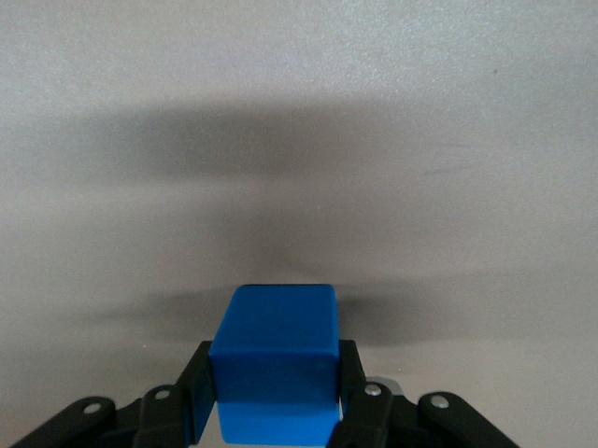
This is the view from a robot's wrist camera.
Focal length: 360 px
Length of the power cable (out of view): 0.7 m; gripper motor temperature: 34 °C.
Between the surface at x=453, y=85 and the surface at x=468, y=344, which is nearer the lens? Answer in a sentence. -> It looks like the surface at x=453, y=85 is nearer.
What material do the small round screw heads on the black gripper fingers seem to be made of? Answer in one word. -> Metal
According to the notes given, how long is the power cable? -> 0.7 m
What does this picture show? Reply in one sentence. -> A blue block sits between the black fingers of a gripper, above a plain greyish surface with soft shadows on it.
